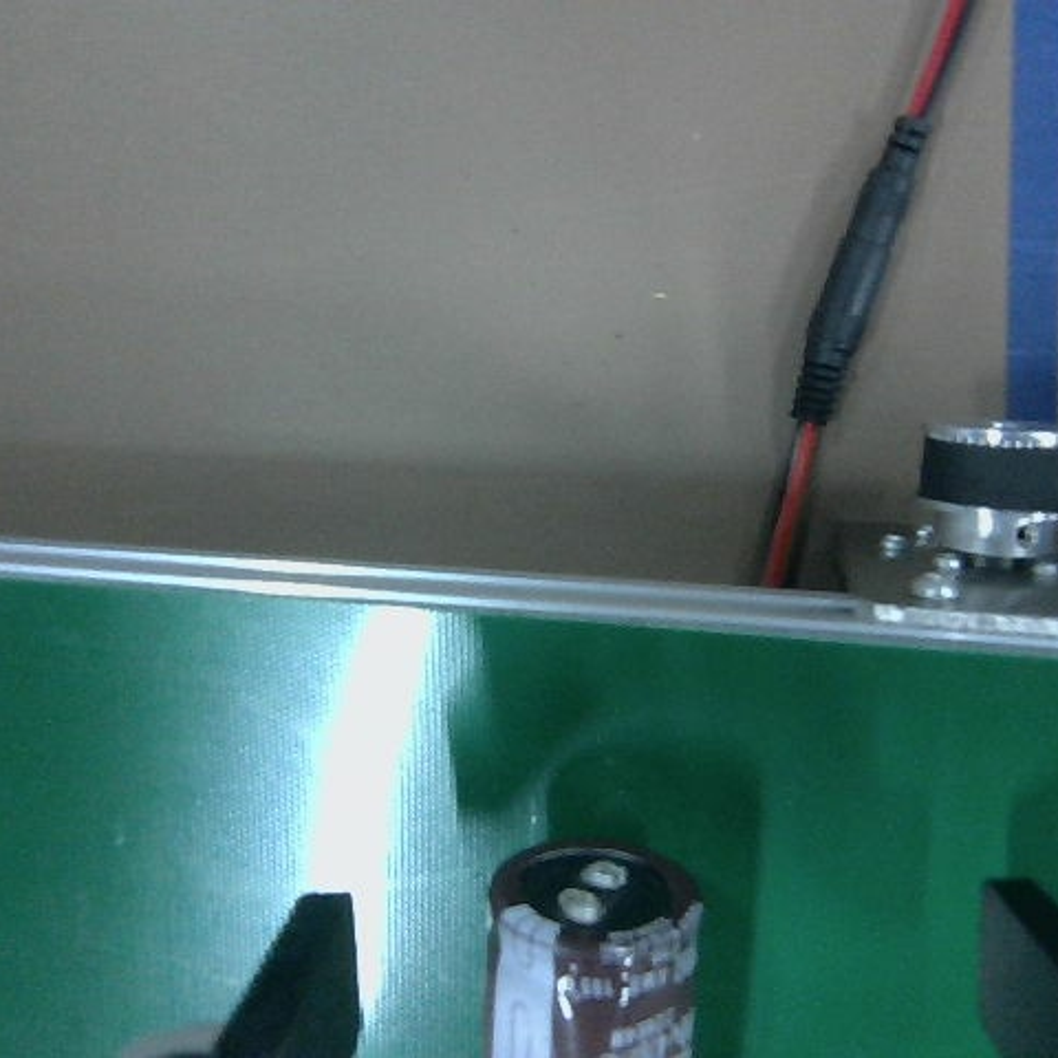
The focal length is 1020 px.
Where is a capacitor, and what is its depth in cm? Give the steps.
Position in the image: (596, 924)
Edge pixels: (492, 951), (697, 951)
Size in the image = 697 - 492 = 205 px
Physical size ≈ 3.1 cm
Distance = focal length * physical size / size in the image = 1020 * 3.1 / 205 = 15.4 cm
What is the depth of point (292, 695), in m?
0.174
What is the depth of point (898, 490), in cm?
21.1
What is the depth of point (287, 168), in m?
0.226
